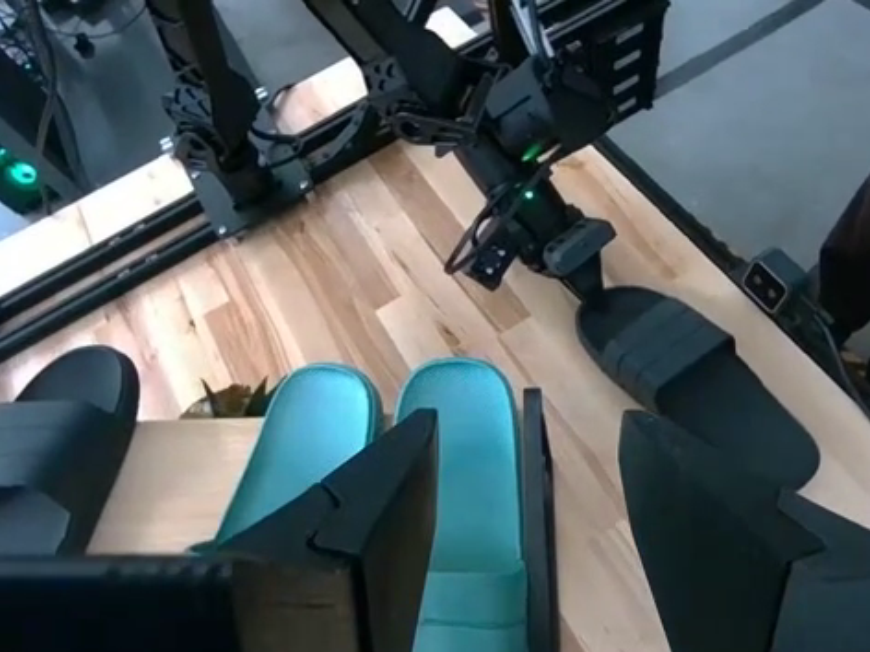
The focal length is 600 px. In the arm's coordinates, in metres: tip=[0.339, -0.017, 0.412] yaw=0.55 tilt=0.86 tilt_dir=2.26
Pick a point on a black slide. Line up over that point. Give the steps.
Black slide: pixel (664, 352)
Where the gripper would land: (589, 610)
Error right in the image ≈ 0.080 m
Error up in the image ≈ 0.194 m
Image right, in the arm's axes = (cos(yaw), sin(yaw)) = (cos(0.55), sin(0.55)) = (0.853, 0.523)
Image up, in the arm's axes = (-sin(yaw), cos(yaw)) = (-0.523, 0.853)
Move = error right · image right + error up · image up = 0.080 · (0.853, 0.523) + 0.194 · (-0.523, 0.853) = (-0.033, 0.207) m
New position = tip + move = (0.339, -0.017) + (-0.033, 0.207) = (0.306, 0.190) m
Length of the move = √((-0.033)² + 0.207²) = 0.210 m
Lined up before the move (within 0.02 m)? 0.210 ≥ 0.02, so no
